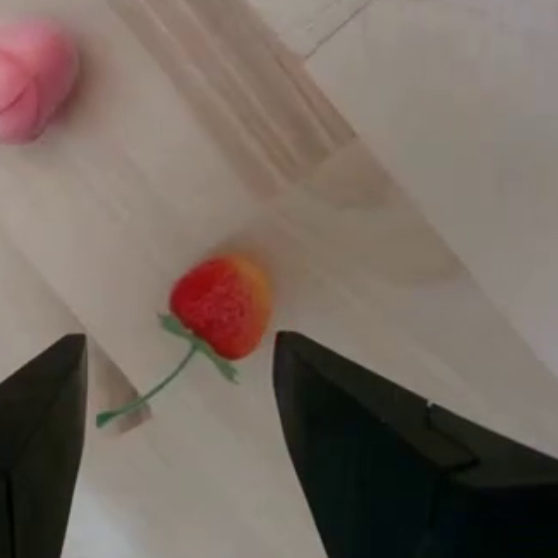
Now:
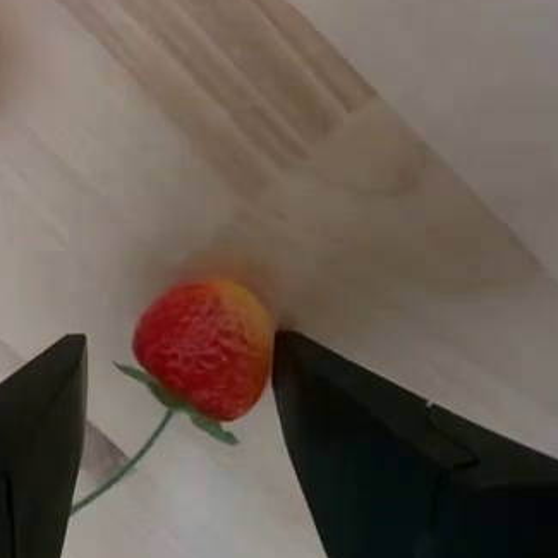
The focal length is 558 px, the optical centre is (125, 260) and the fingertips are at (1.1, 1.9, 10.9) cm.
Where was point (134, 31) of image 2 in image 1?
[198, 79]
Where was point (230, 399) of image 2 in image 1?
[238, 342]
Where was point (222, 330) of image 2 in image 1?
[236, 294]
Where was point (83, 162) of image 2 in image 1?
[147, 164]
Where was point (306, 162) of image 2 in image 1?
[306, 179]
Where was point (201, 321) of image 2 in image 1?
[221, 287]
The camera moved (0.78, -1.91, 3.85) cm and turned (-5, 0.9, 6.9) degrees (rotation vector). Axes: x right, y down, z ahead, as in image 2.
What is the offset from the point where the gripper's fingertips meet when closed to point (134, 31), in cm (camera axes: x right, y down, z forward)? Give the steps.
In image 1: (198, 79)
Lens distortion: small
Corrected for the turn = (198, 79) rotated by (5, -0.9, -6.9) degrees = (165, 17)
Disparity in x = 165 - 134 = 31 px
Pixels from centre = 165 - 125 = 40 px
Depth = (focal length * move right - pixels from centre * move ahead) / disparity = (558 * 0.78 - 40 * 3.85) / 31 = (435.24 - 154) / 31 = 281.24 / 31 = 9.1 cm
Right of the camera = (x - centre x) * depth / focal length = (134 - 125) * 9.1 / 558 = 0.1 cm
Down from the camera = (y - centre y) * depth / focal length = (31 - 260) * 9.1 / 558 = -3.7 cm
Offset = (right, down, depth) - fingertips = (0.1, -3.7, 9.1) - (1.1, 1.9, 10.9) = (-1.0, -5.6, -1.8) cm
Between the fingers? no
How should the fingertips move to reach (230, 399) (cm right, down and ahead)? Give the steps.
In image 1: (238, 342)
Lens distortion: small
Corrected for the turn = (238, 342) rotated by (5, -0.9, -6.9) degrees = (234, 279)
Disparity in y = 279 - 399 = -120 px
Pixels from centre = 279 - 260 = 19 px
Depth = (focal length * move down - pixels from centre * move ahead) / disparity = (558 * (-1.91) - 19 * 3.85) / (-120) = (-1065.78 - 73.15) / (-120) = -1138.93 / (-120) = 9.5 cm
Right of the camera = (x - centre x) * depth / focal length = (230 - 125) * 9.5 / 558 = 1.8 cm
Down from the camera = (y - centre y) * depth / focal length = (399 - 260) * 9.5 / 558 = 2.4 cm
Offset = (right, down, depth) - fingertips = (1.8, 2.4, 9.5) - (1.1, 1.9, 10.9) = (0.7, 0.5, -1.4) cm
Between the fingers? yes
